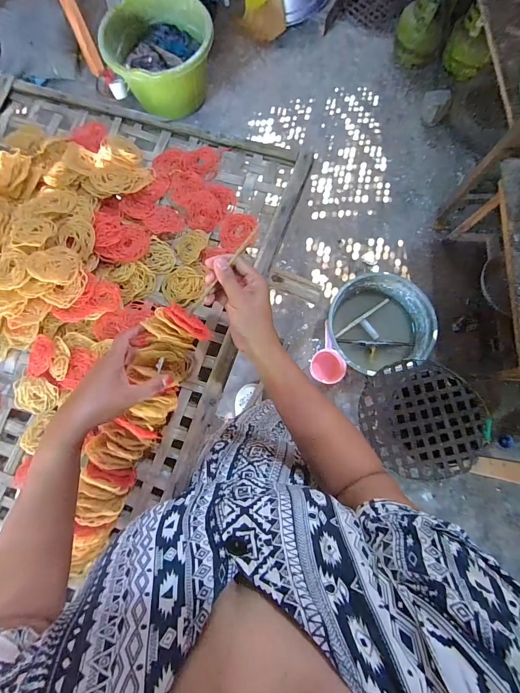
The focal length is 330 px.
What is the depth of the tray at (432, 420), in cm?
110.8
